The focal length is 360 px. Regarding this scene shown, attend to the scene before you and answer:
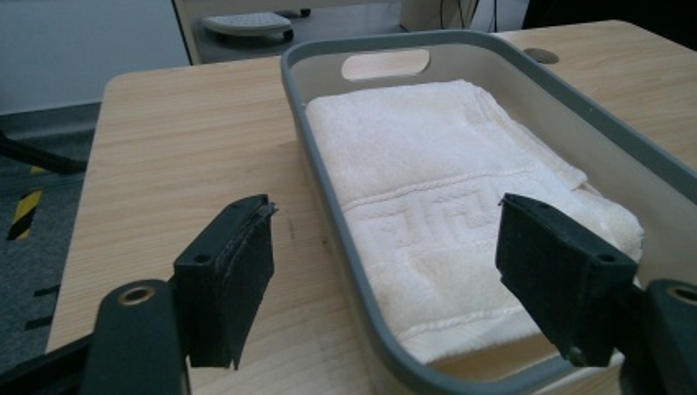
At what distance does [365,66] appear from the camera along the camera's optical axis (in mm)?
326

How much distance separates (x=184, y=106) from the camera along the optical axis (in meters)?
0.370

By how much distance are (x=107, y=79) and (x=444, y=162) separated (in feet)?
4.466

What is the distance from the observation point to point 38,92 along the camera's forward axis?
1.122 metres

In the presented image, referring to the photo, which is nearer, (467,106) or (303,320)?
(303,320)

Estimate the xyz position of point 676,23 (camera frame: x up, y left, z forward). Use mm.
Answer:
(499, -940, 1021)

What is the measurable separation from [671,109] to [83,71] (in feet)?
4.844

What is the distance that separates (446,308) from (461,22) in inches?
67.82

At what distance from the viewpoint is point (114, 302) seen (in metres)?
0.062

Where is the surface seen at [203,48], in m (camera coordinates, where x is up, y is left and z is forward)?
(0.737, 0.721, 1.753)

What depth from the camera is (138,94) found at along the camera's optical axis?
1.259ft

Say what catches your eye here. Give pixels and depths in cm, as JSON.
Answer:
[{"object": "folded white towel", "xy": [428, 190], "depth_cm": 22.2}]

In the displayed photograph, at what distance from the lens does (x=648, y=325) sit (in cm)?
6.0

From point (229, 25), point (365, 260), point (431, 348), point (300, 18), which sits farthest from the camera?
point (300, 18)

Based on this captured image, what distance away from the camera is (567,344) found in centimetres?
7.5

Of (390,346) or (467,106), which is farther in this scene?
(467,106)

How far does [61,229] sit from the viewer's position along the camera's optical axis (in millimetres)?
935

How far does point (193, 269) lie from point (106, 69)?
1432mm
